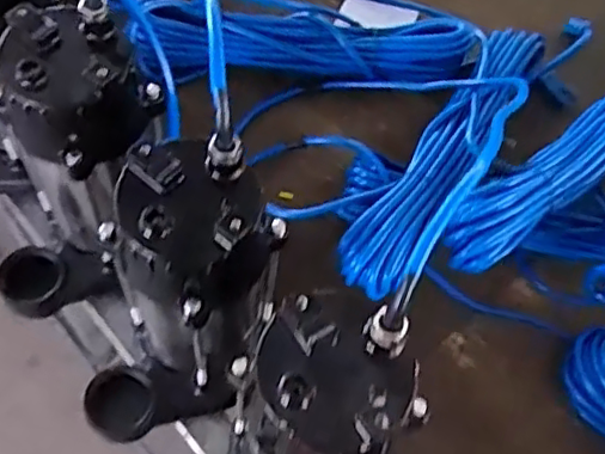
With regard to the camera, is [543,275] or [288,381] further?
[543,275]

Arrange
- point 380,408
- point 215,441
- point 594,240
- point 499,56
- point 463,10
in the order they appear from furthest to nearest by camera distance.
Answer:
point 463,10
point 499,56
point 594,240
point 215,441
point 380,408

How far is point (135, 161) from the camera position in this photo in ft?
1.361

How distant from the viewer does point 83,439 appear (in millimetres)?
1396

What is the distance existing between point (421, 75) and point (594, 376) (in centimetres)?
33.8

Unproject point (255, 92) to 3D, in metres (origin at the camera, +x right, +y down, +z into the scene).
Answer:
(-0.051, -0.146, 0.775)

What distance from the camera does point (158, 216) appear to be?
1.303 feet

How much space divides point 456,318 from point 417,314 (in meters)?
0.038

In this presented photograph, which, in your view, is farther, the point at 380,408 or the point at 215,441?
the point at 215,441

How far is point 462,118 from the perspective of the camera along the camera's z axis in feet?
2.134

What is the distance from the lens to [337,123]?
751mm

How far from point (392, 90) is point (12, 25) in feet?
1.304

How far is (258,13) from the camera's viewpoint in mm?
734

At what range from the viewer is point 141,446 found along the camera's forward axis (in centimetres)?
139.1

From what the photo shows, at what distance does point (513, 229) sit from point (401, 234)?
9.3cm

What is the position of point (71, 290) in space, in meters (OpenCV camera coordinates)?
(-0.195, 0.054, 0.602)

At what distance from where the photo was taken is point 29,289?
60.9 cm

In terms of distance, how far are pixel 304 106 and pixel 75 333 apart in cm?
82.4

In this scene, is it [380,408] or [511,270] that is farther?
[511,270]

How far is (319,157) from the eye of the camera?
702mm

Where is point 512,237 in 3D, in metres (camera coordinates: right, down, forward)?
(0.171, 0.008, 0.579)

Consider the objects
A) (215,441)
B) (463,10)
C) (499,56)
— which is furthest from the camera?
(463,10)

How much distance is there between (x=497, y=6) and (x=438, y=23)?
0.211 meters
